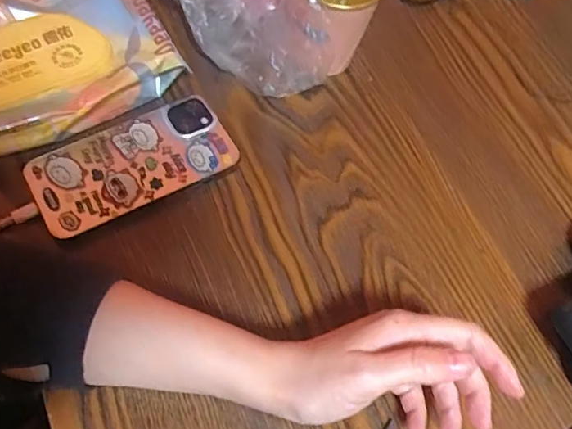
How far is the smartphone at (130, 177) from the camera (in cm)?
38.6
